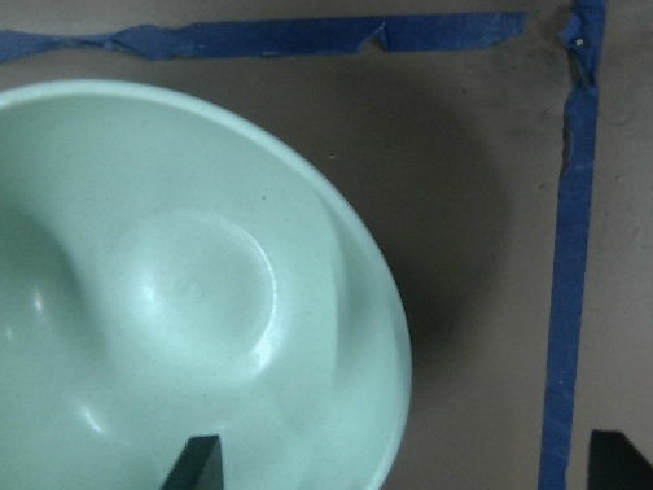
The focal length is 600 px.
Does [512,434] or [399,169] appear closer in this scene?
[399,169]

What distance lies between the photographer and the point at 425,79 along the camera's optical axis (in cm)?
16.9

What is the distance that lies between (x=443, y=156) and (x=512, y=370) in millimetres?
75

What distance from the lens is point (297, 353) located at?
18.5 centimetres

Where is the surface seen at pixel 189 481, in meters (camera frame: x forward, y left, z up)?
(0.125, 0.028, -0.048)

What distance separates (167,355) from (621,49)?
6.50 inches

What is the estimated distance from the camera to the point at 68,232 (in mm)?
182

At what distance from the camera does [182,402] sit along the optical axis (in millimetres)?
198

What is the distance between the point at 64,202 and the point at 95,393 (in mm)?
63

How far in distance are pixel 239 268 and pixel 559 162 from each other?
0.101 m

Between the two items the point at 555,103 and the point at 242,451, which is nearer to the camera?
the point at 555,103

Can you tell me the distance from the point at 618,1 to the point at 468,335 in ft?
0.353

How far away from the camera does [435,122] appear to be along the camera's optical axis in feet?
0.566

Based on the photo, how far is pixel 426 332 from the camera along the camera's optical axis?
0.633ft

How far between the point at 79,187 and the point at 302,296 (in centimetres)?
7.0

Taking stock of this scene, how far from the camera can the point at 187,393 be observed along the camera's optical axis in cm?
19.8

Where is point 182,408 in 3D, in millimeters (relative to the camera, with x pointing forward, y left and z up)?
(198, 46, -53)

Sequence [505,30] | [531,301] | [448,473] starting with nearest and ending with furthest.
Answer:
[505,30] → [531,301] → [448,473]

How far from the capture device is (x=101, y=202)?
0.582ft

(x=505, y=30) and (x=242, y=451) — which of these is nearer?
(x=505, y=30)

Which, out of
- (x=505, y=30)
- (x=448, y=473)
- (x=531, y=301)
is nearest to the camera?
(x=505, y=30)

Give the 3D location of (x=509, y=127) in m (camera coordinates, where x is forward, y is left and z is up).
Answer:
(0.171, -0.054, 0.034)

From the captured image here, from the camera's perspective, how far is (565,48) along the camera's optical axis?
163mm
